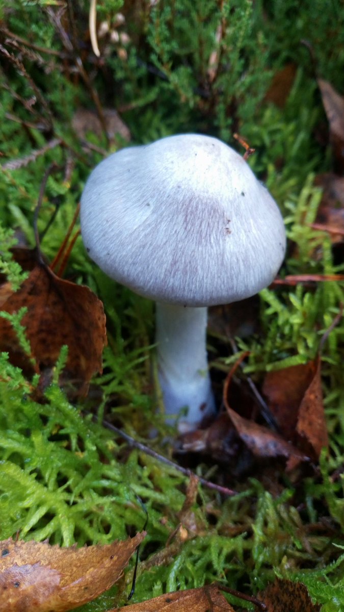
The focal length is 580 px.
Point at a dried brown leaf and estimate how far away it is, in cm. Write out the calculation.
Location: (299, 406)
Edge pixels: (288, 367), (314, 458)
Size in pixels = sqrt((314 - 288)**2 + (458 - 367)**2) = 95 px
Real size ~ 3.1 cm
Depth = focal length * real size / size in pixels = 580 * 3.1 / 95 = 18.9 cm
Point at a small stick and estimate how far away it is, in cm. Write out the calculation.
Location: (166, 461)
Edge pixels: (103, 424), (236, 493)
Size in pixels = sqrt((236 - 103)**2 + (493 - 424)**2) = 150 px
Real size ~ 4.7 cm
Depth = focal length * real size / size in pixels = 580 * 4.7 / 150 = 18.2 cm
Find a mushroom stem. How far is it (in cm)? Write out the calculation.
Location: (184, 362)
Edge pixels: (177, 306), (191, 429)
Size in pixels = sqrt((191 - 177)**2 + (429 - 306)**2) = 124 px
Real size ~ 4.2 cm
Depth = focal length * real size / size in pixels = 580 * 4.2 / 124 = 19.6 cm
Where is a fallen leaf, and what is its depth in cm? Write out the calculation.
Location: (313, 415)
Edge pixels: (313, 456), (318, 357)
Size in pixels = sqrt((318 - 313)**2 + (456 - 357)**2) = 99 px
Real size ~ 3.1 cm
Depth = focal length * real size / size in pixels = 580 * 3.1 / 99 = 18.2 cm
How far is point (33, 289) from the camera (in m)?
0.175
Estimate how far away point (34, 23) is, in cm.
19.6
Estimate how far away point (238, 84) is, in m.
0.209
